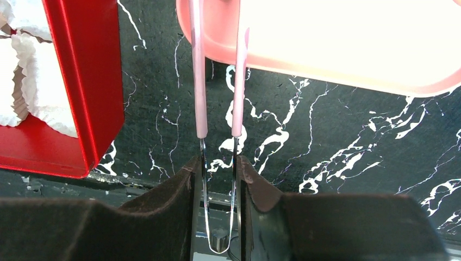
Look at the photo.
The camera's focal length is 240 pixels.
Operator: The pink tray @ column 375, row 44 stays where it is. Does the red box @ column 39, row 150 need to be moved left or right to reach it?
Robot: right
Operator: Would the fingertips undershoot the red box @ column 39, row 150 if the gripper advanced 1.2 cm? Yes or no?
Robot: yes
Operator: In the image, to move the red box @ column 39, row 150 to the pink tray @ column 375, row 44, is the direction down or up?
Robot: up
